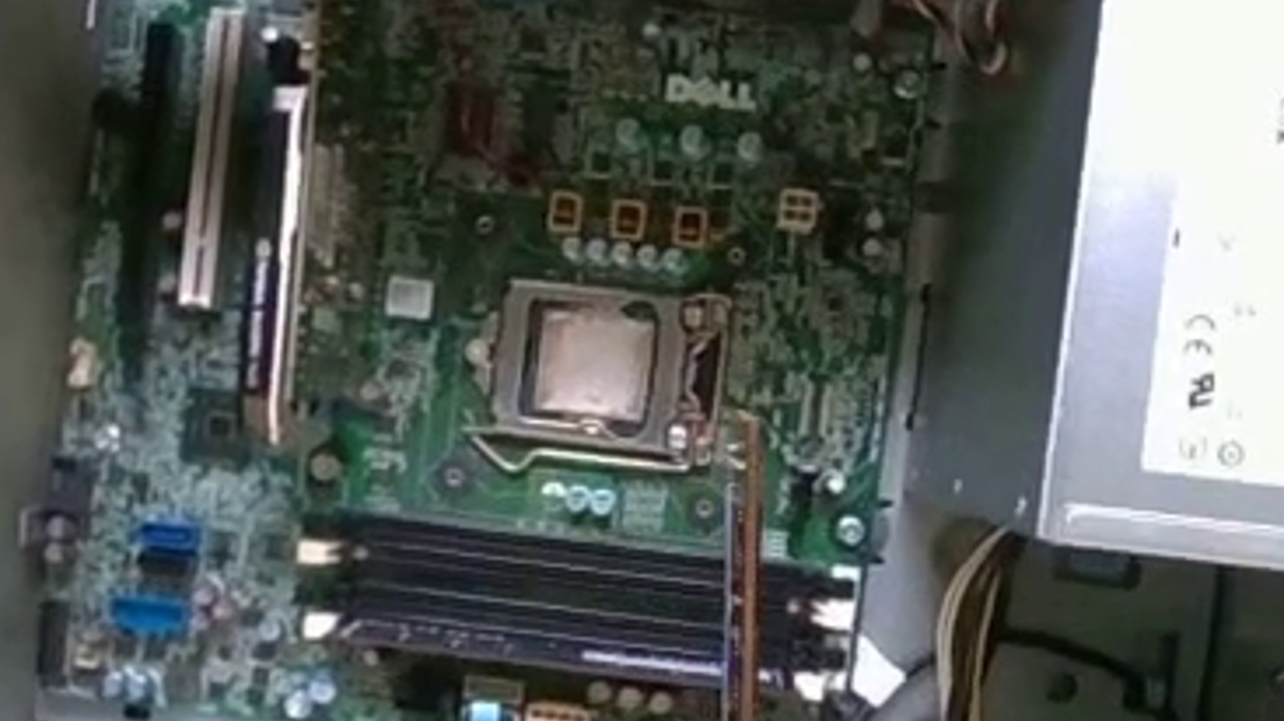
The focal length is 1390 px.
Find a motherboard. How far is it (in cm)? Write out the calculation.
Pixel: (460, 250)
Endpoints: (81, 266), (894, 363)
Apparent size = sqrt((894 - 81)**2 + (363 - 266)**2) = 819 px
Real size ~ 24.3 cm
Distance = focal length * real size / apparent size = 1390 * 24.3 / 819 = 41.2 cm
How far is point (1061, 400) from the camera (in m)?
0.27
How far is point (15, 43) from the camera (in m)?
0.37
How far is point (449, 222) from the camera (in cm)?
40.9
